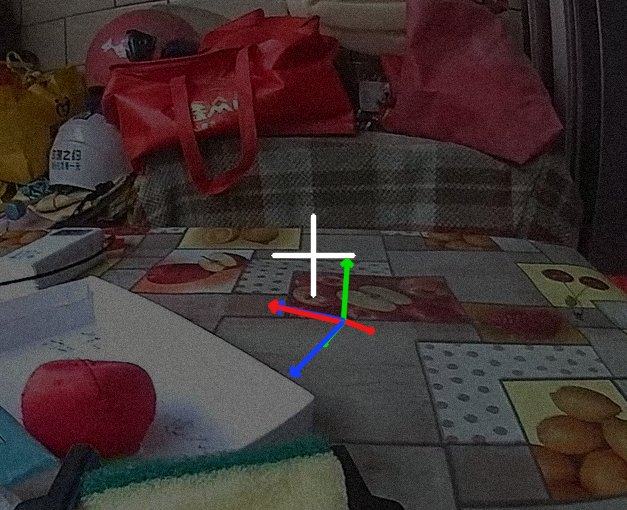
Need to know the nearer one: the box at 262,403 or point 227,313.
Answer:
the box at 262,403
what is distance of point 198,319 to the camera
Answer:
40.1cm
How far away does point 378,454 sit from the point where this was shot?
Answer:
24.8cm
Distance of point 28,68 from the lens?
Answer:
93.8cm
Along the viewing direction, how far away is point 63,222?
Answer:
82.0cm
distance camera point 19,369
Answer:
29.7cm
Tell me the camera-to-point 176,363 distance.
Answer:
29.1cm
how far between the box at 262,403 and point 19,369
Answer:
19.1cm
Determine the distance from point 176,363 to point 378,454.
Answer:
13.5cm
